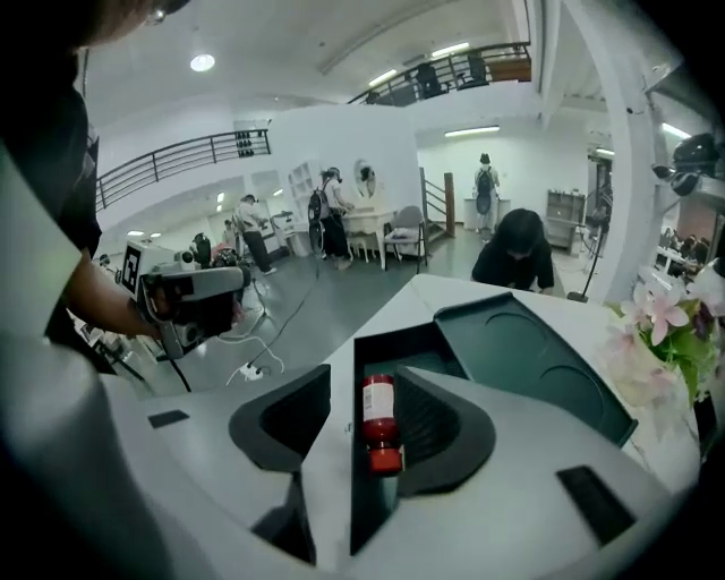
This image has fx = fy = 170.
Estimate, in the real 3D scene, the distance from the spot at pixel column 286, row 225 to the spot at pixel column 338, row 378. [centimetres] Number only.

440.6

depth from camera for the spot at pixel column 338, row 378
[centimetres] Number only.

25.7

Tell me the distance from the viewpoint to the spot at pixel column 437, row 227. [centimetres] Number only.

334.0

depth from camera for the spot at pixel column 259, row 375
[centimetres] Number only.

109.4

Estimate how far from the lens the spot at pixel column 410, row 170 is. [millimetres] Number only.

1918

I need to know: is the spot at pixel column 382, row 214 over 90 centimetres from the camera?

Yes.

